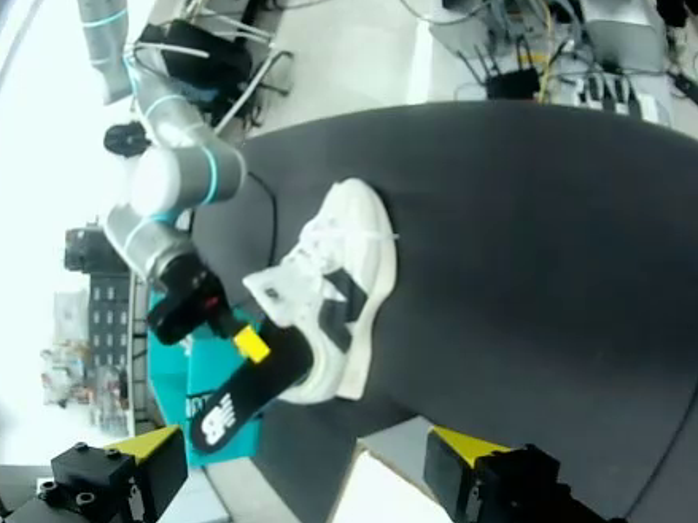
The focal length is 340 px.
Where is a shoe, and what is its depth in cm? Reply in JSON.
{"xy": [326, 290], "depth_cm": 37.8}
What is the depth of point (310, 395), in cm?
39.6
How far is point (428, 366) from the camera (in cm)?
35.4
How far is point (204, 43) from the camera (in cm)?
160.8
